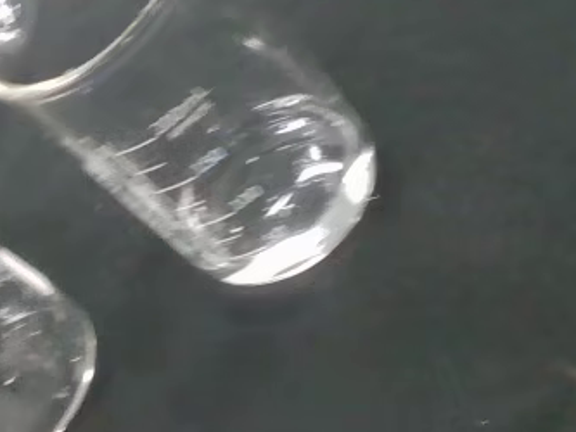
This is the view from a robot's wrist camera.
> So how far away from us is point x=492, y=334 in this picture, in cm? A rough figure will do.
25
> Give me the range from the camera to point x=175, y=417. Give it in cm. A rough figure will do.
29
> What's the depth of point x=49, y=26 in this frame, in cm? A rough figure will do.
28
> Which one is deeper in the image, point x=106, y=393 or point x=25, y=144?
point x=25, y=144
